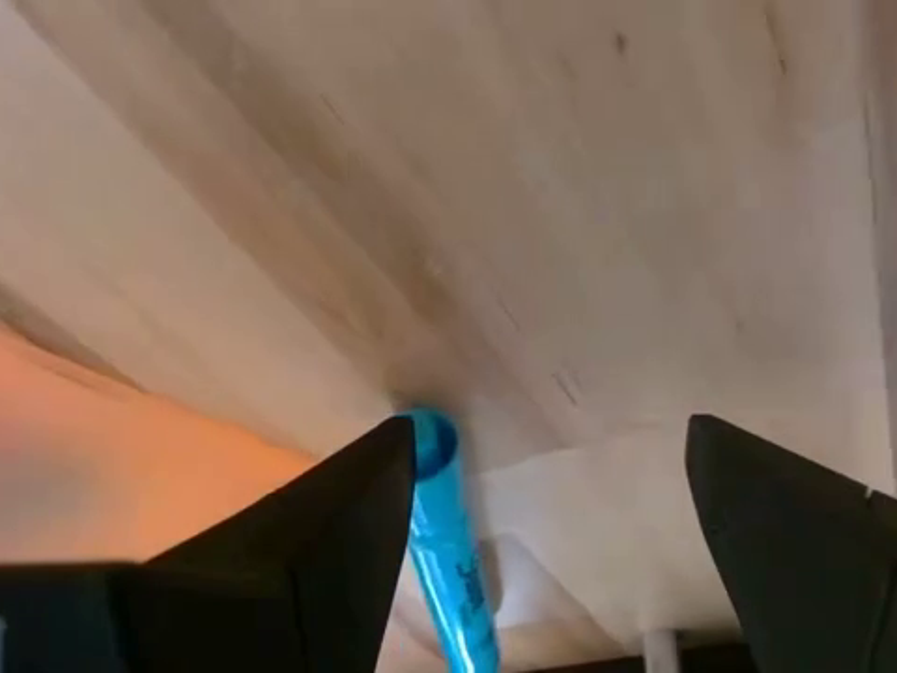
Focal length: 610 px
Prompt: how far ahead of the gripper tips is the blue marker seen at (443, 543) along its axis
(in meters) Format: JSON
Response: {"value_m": 0.019}

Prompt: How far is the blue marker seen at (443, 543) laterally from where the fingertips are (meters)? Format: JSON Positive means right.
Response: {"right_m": -0.024}

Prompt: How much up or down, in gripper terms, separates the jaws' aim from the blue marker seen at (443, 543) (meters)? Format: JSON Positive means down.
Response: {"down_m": 0.036}

